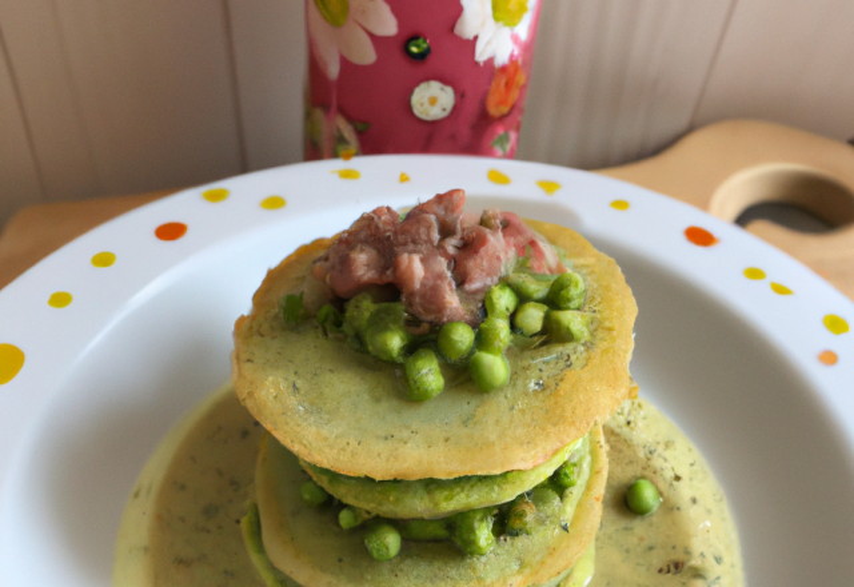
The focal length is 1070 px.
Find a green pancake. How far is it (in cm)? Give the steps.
Pixel: (434, 490)
Edge pixels: (319, 484), (578, 447)
Size in the image = √((578 - 319)² + (484 - 447)²) = 262 px
Actual size ≈ 6.7 cm
Distance = focal length · actual size / size in the image = 1070 · 6.7 / 262 = 27.4 cm
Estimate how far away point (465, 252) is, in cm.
28.4
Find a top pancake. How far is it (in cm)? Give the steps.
Pixel: (445, 426)
Edge pixels: (240, 398), (629, 378)
Size in the image = √((629 - 240)² + (398 - 378)²) = 390 px
Actual size ≈ 9.9 cm
Distance = focal length · actual size / size in the image = 1070 · 9.9 / 390 = 27.2 cm
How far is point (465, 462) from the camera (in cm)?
26.1
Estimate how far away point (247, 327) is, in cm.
29.5
